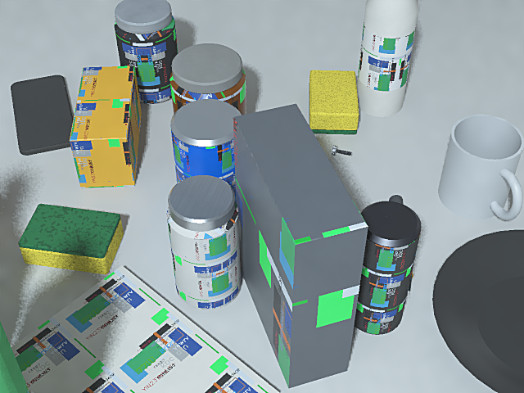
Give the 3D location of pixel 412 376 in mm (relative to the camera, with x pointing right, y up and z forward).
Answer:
(136, -163, 697)

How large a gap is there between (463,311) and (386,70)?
312 millimetres

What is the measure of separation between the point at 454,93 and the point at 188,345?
49.9 cm

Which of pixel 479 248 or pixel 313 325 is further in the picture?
pixel 479 248

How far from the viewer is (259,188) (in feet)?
2.014

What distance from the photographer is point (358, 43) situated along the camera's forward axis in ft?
3.498

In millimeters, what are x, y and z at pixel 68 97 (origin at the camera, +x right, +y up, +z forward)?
(-247, 127, 983)

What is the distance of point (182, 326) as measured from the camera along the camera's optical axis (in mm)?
724

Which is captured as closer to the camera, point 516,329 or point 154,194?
point 516,329

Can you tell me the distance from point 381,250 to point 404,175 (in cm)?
25.9

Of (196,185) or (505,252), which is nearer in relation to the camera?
(196,185)

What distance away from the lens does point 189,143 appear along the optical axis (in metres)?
0.760

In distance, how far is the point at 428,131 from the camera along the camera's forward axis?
93.5 centimetres

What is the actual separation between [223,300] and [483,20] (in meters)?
0.623

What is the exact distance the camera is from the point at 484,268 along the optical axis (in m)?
0.771

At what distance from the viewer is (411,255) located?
652 mm

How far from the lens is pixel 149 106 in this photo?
3.180 ft
